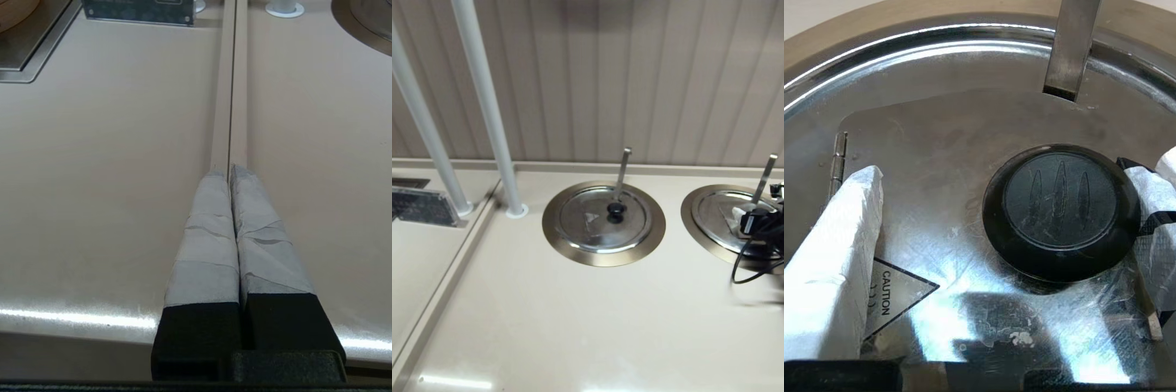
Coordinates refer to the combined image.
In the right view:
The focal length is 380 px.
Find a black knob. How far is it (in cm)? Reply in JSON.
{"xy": [1061, 208], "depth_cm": 9.5}
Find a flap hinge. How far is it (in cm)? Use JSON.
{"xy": [838, 162], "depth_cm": 14.8}
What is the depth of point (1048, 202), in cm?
9.6
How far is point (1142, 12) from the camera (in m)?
0.176
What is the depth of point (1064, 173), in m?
0.098
